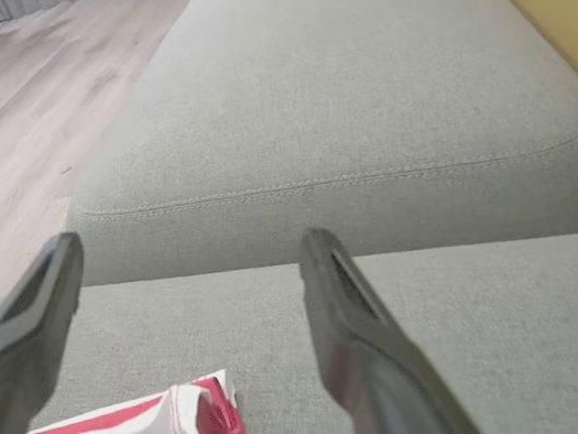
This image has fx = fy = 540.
Q: Tell me the distance from the camera to the spot at pixel (x=7, y=31). (Unit: cm)
A: 326.5 cm
Q: 20 cm: is the spot at pixel (x=373, y=343) farther than that from the camera?
A: No
Q: For this image, determine the depth of the spot at pixel (x=217, y=125). (Unit: cm)
A: 59.4 cm
Q: Determine whether the spot at pixel (x=268, y=388) is positioned at a distance of less than 22 cm from the camera.
A: No
Q: Need to know if the spot at pixel (x=180, y=230) is further from the camera than the spot at pixel (x=33, y=156).
A: No
